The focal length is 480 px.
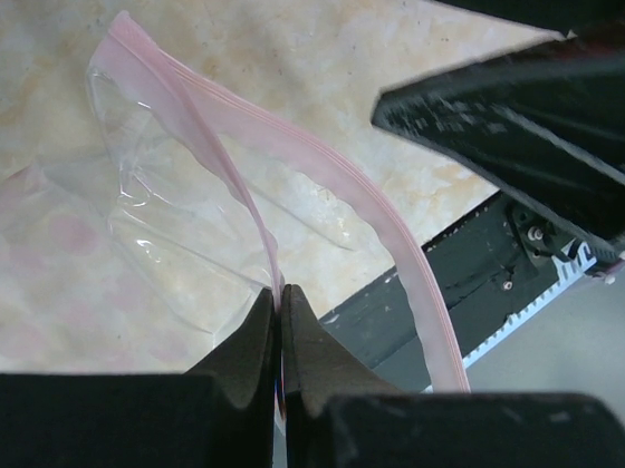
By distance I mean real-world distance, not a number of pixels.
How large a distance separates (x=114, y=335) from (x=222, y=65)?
20.3cm

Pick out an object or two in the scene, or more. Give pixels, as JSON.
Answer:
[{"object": "zipper", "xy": [337, 173]}]

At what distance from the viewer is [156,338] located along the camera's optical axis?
1.128ft

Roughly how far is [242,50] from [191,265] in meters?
0.15

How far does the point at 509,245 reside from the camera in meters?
0.45

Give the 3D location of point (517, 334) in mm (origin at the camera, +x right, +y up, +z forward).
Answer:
(198, -98, 480)

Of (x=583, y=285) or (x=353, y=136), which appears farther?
(x=583, y=285)

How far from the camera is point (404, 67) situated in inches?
14.98

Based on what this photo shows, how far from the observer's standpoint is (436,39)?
387 mm

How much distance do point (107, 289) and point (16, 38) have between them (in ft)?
0.55

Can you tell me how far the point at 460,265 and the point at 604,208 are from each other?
298mm

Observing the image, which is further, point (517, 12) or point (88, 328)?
point (88, 328)

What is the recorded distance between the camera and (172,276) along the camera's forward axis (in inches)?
13.38

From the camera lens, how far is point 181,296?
0.34 metres

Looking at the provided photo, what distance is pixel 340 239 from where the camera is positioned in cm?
38.8

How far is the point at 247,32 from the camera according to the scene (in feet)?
1.07

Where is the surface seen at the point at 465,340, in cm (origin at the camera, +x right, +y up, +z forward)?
(14.0, -9.8, 45.3)

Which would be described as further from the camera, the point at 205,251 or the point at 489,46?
the point at 489,46
